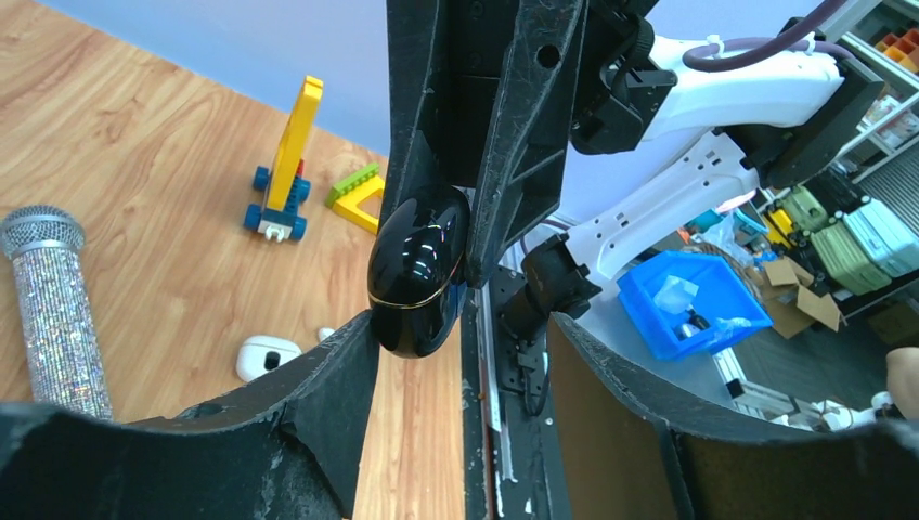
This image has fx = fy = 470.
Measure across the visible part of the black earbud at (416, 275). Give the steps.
Real span: about 5.0 cm
Endpoints: (411, 356), (423, 188)
Span in the image = sqrt((423 - 411)^2 + (356 - 188)^2) = 168 px
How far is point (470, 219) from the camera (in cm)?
14.7
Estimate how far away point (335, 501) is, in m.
0.098
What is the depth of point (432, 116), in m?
0.174
